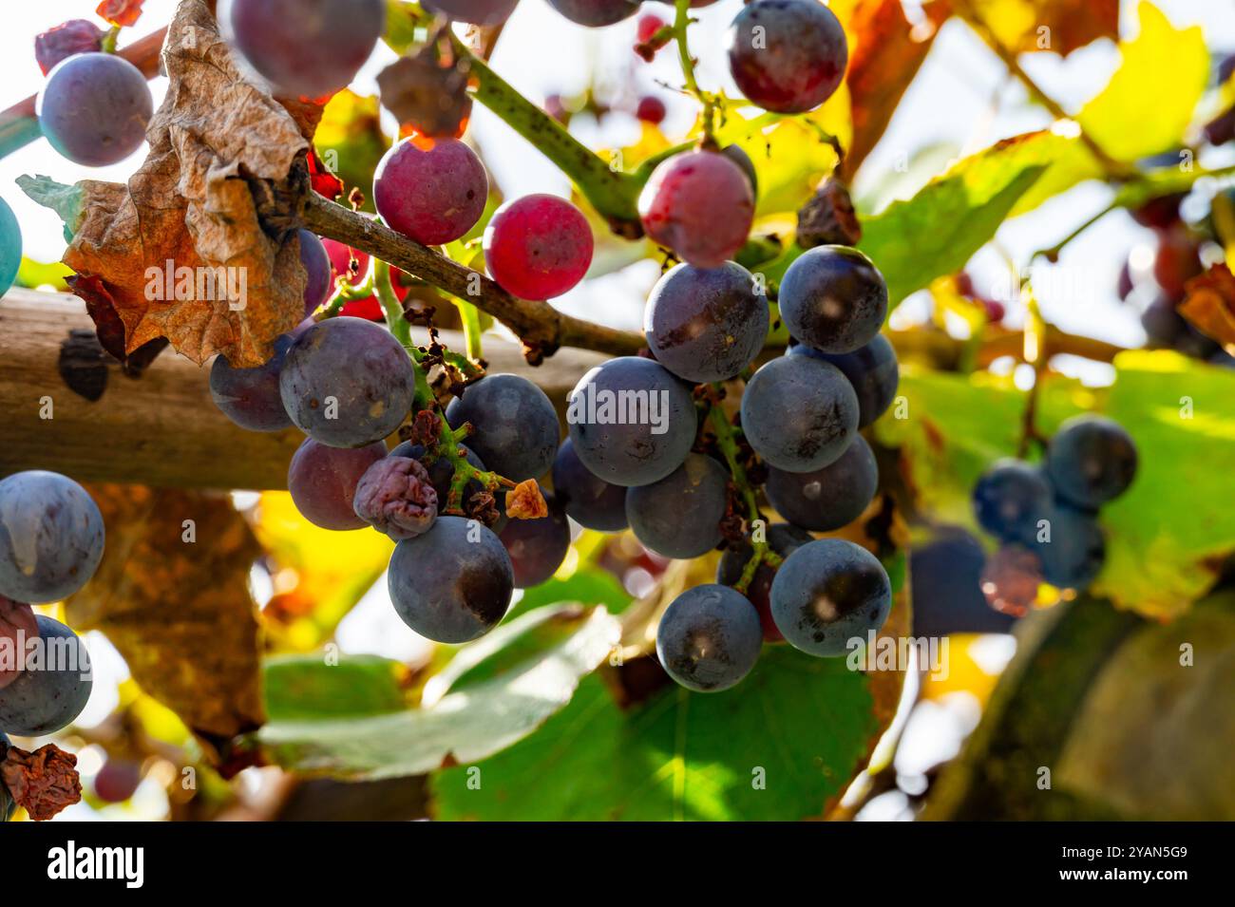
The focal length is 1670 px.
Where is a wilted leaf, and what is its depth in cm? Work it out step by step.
Position in the image: (456, 702)
Opposite edges: (285, 766), (618, 633)
Size in the image = sqrt((618 - 285)**2 + (766 - 633)**2) = 359 px
Real size ~ 6.1 cm
Depth = focal length * real size / size in the image = 1670 * 6.1 / 359 = 28.4 cm
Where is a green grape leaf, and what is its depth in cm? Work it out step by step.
Position in the image: (693, 745)
Opposite edges: (437, 807), (897, 696)
Size in the image = sqrt((897 - 437)**2 + (807 - 696)**2) = 473 px
Real size ~ 7.9 cm
Depth = focal length * real size / size in the image = 1670 * 7.9 / 473 = 27.9 cm
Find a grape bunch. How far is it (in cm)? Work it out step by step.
Position in the image: (1054, 503)
Opposite edges: (991, 595), (1116, 423)
Size in the image = sqrt((1116 - 991)**2 + (595 - 423)**2) = 213 px
Real size ~ 3.9 cm
Depth = focal length * real size / size in the image = 1670 * 3.9 / 213 = 30.6 cm
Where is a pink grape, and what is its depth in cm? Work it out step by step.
Position in the image: (538, 246)
Opposite edges: (484, 255), (591, 238)
Size in the image = sqrt((591 - 484)**2 + (255 - 238)**2) = 108 px
Real size ~ 1.4 cm
Depth = focal length * real size / size in the image = 1670 * 1.4 / 108 = 21.6 cm
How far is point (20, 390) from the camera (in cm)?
23.5
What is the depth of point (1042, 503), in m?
0.304
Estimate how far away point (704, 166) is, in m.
0.197
